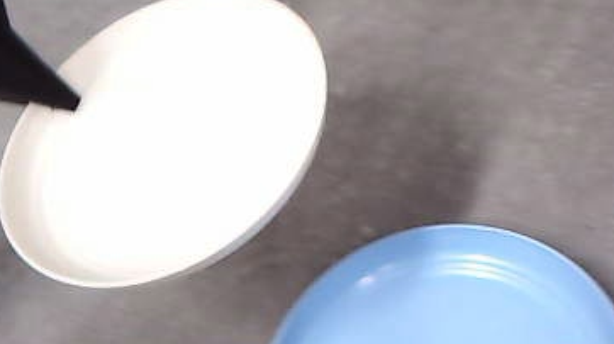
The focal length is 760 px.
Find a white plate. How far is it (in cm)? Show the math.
Pixel: (131, 188)
Endpoints: (39, 268), (293, 14)
Apparent span = √((293 - 39)² + (268 - 14)²) = 359 px
Real span ≈ 19.3 cm
Depth = focal length × real span / apparent span = 760 × 19.3 / 359 = 40.9 cm
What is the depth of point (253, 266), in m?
0.522
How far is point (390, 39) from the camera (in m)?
0.618
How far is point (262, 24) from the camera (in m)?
0.435
